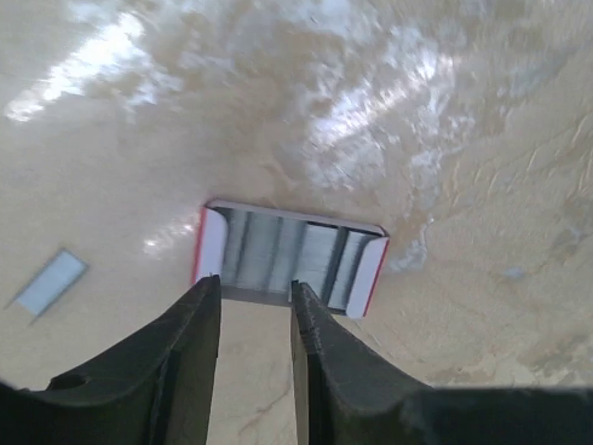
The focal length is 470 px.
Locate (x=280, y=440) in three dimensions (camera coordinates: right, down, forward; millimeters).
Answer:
(-8, 110, 239)

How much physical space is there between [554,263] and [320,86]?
0.126 meters

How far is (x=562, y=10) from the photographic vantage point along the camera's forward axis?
15.9 centimetres

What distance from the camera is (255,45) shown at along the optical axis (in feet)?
0.521

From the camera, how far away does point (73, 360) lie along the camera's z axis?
0.694ft

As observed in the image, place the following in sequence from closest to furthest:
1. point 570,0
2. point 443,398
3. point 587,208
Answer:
point 443,398
point 570,0
point 587,208

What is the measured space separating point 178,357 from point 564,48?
0.164m

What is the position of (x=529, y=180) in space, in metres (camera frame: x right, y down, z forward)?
(0.091, -0.016, 0.185)

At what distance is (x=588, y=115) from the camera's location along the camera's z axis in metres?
0.176

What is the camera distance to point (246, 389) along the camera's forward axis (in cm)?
22.4

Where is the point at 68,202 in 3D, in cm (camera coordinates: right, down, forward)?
(-8.8, -0.8, 17.9)

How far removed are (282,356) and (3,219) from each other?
0.428ft

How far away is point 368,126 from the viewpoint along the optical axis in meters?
0.173

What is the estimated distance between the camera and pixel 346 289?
19.1 centimetres

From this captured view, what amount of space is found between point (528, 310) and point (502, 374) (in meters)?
0.037

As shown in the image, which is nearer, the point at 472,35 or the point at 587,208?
the point at 472,35

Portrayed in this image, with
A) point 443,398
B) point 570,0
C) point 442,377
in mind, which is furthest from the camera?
point 442,377

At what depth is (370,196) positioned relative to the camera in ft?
0.607

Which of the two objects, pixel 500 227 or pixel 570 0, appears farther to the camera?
pixel 500 227

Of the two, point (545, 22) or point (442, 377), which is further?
point (442, 377)

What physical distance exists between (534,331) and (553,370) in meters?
0.027

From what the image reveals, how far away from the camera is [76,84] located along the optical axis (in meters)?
0.161

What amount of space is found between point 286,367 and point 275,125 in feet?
0.370
